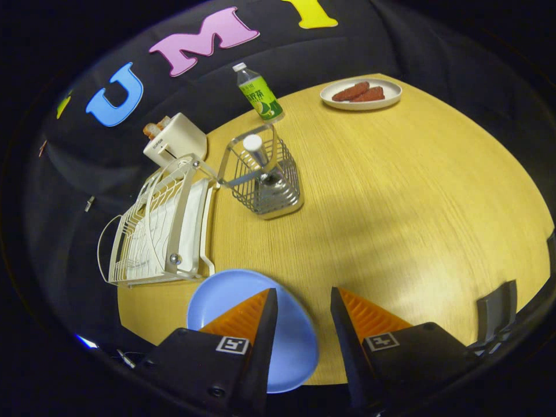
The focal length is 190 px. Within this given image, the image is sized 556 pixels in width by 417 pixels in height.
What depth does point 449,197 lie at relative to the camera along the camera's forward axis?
0.505 ft

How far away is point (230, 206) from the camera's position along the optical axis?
0.33 metres

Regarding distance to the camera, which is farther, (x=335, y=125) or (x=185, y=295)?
(x=335, y=125)

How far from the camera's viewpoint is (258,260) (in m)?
0.24

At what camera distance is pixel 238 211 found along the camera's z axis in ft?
1.03

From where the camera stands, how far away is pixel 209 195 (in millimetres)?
355

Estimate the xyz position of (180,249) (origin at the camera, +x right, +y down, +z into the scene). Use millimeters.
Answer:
(-196, 89, 333)

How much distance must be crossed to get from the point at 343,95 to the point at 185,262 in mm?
523

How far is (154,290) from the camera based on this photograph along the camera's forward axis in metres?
0.33

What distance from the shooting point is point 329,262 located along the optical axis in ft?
0.63

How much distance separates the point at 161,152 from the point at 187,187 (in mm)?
207

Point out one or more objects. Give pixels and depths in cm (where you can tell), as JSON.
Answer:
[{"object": "white wire dish rack", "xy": [159, 231]}, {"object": "light blue plate", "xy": [244, 289], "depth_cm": 21.6}, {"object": "wire basket", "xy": [267, 176]}, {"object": "white toaster", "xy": [175, 141], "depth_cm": 41.3}, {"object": "wooden worktop", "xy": [391, 196], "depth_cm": 19.6}, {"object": "white plate", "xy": [361, 94], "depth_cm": 32.6}]

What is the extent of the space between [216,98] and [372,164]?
646mm

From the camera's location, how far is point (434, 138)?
0.657 ft

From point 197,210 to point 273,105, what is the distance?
32.8cm

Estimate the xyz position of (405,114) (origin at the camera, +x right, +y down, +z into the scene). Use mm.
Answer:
(229, -211, 255)

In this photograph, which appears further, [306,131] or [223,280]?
[306,131]

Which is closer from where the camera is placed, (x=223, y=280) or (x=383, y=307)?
(x=383, y=307)
